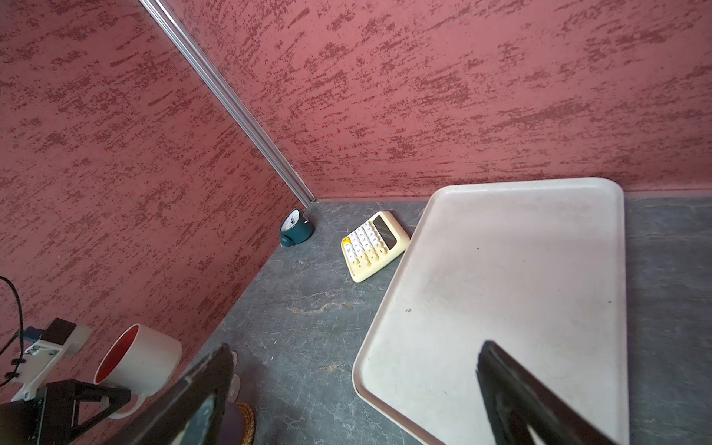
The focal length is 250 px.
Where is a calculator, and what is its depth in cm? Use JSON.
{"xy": [372, 246], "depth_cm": 49.9}
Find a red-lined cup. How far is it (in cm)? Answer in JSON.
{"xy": [139, 363], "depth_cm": 38.4}
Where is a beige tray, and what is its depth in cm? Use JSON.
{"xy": [510, 272], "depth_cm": 34.2}
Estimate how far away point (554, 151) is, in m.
0.363
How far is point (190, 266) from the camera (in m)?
0.646
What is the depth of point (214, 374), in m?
0.083
